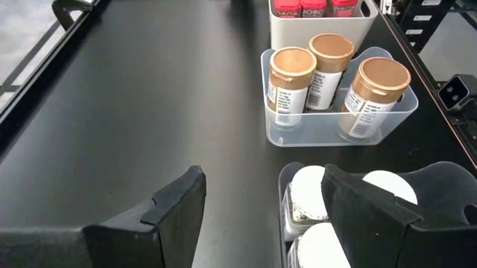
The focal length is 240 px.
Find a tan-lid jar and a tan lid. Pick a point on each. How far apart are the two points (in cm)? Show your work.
Tan-lid jar: at (292, 59), depth ≈ 30.7 cm
Tan lid: at (330, 47), depth ≈ 31.8 cm
Difference in the image plane ≈ 5.7 cm
Depth difference = 31.8 − 30.7 = 1.1 cm
Total distance = √(difference in the image plane² + depth difference²) = √(5.7² + 1.1²) = 5.8 cm
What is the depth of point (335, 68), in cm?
31.6
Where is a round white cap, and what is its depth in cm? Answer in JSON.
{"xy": [386, 179], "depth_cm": 20.8}
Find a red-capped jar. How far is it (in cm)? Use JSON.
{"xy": [287, 11], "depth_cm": 45.1}
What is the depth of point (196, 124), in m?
0.40
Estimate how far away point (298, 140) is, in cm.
34.9
